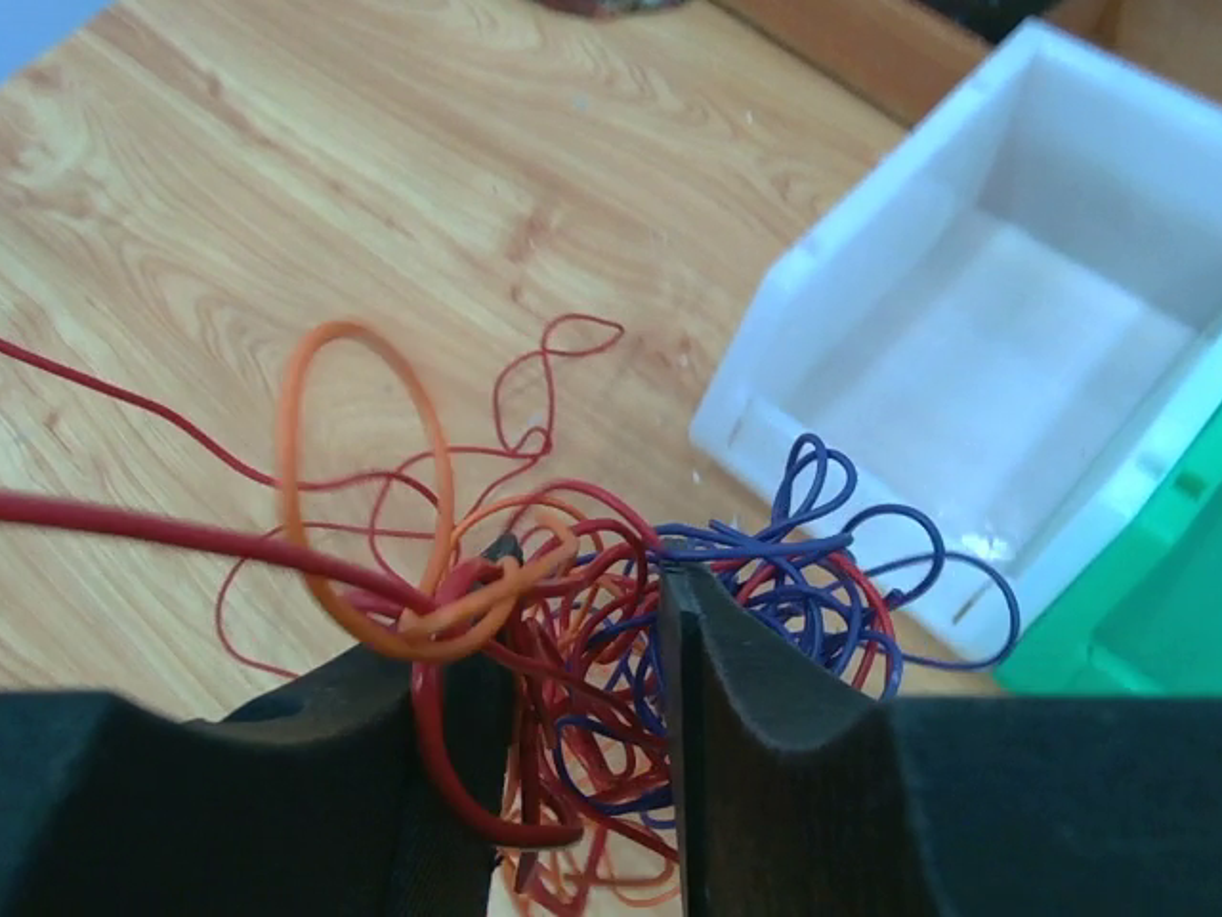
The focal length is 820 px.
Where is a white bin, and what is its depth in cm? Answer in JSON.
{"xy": [1007, 325], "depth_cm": 32.0}
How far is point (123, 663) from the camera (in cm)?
30.3
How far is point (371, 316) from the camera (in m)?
0.358
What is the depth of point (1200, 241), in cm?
28.3
